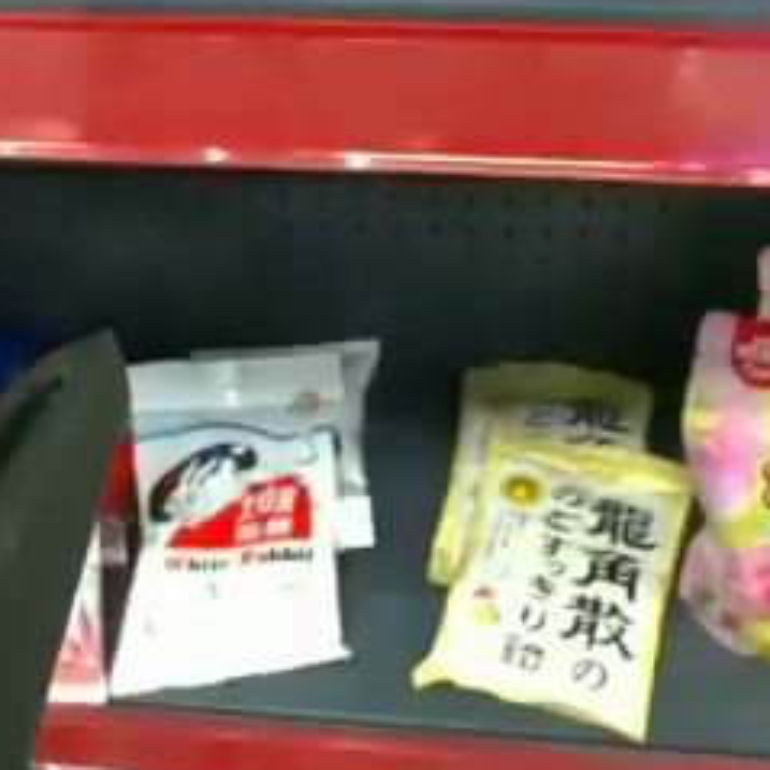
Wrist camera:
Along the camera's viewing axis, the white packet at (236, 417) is 69.1 centimeters out.
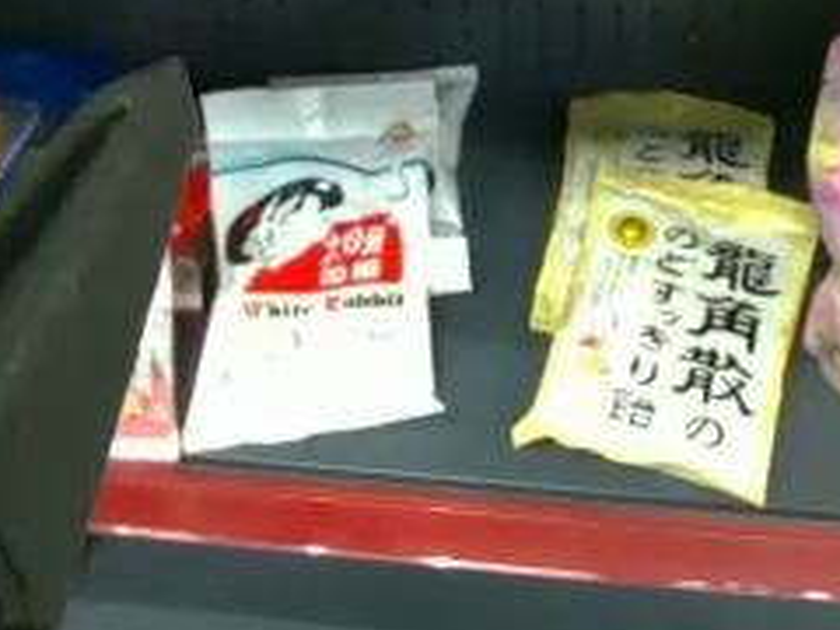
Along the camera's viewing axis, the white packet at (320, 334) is 62.6 centimeters out.
